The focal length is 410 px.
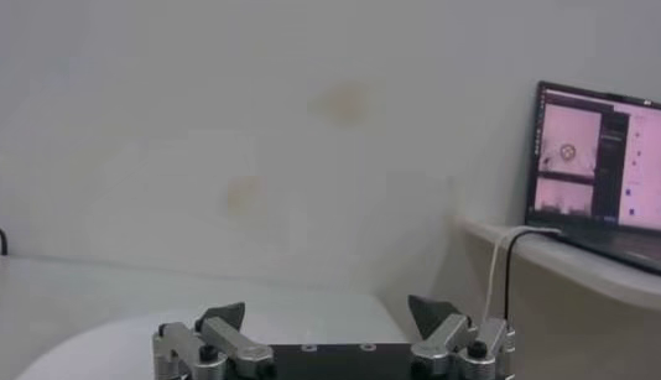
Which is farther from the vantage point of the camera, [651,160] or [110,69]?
[651,160]

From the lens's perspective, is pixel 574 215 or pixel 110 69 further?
pixel 574 215

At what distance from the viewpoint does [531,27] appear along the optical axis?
0.737m

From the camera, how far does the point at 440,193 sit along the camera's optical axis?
0.737 meters

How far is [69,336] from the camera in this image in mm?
425

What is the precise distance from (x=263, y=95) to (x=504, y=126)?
1.403 ft

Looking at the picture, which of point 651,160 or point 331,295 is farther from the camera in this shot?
point 651,160

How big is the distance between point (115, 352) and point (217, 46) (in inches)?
18.44

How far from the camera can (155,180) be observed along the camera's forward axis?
0.649 m

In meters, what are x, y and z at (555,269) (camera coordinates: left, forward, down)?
(-0.270, 0.497, 0.096)

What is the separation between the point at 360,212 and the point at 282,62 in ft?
0.921

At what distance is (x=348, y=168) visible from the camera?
0.704 m

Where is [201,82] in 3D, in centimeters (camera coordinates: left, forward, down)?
(20.6, 64.7, -17.0)

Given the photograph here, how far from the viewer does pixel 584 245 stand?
0.569 meters

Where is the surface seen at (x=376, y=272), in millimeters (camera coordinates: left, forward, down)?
(-82, 732, 149)

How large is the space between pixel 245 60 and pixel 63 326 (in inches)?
17.88

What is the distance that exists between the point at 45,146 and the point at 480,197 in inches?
28.99

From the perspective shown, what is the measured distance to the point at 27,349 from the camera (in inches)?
15.34

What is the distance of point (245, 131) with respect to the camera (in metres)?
0.667

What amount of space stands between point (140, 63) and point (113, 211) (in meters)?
0.238

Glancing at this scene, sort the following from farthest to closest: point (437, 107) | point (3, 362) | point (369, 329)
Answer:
point (437, 107) > point (369, 329) > point (3, 362)

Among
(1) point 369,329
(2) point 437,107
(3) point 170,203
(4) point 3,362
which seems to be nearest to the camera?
(4) point 3,362

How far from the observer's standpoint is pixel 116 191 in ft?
2.101
